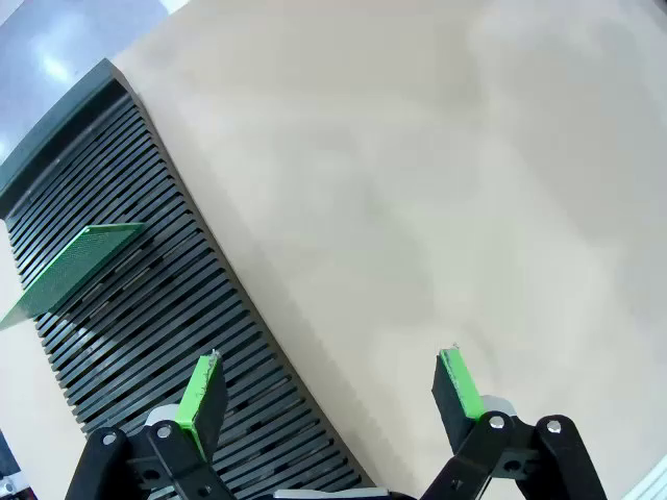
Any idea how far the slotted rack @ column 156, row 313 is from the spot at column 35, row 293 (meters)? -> 0.087 metres
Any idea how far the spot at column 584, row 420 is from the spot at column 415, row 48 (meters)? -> 0.315 metres
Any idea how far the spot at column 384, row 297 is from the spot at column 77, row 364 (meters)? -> 0.237 metres
